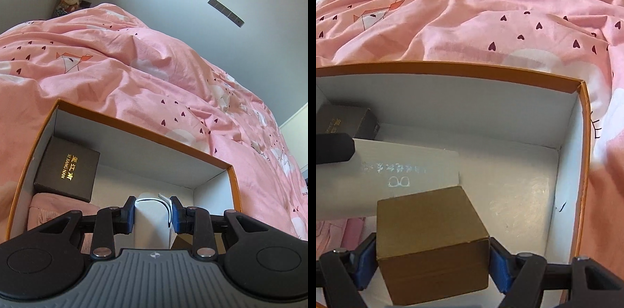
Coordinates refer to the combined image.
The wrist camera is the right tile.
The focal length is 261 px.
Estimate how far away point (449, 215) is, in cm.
13.4
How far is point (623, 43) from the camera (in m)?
0.28
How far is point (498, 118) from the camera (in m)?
0.26
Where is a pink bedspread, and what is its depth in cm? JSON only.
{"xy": [543, 14], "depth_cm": 31.3}
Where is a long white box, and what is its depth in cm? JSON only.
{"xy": [383, 188], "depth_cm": 16.8}
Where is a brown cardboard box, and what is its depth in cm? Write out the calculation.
Pixel: (431, 240)
Opposite edges: (377, 256), (489, 235)
Span in pixels = sqrt((489 - 377)^2 + (256 - 235)^2) = 114 px
Actual span ≈ 5.3 cm
Distance from the camera = focal length * actual span / span in pixels = 261 * 5.3 / 114 = 12.1 cm
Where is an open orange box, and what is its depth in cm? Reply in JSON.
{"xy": [583, 139], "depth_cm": 17.0}
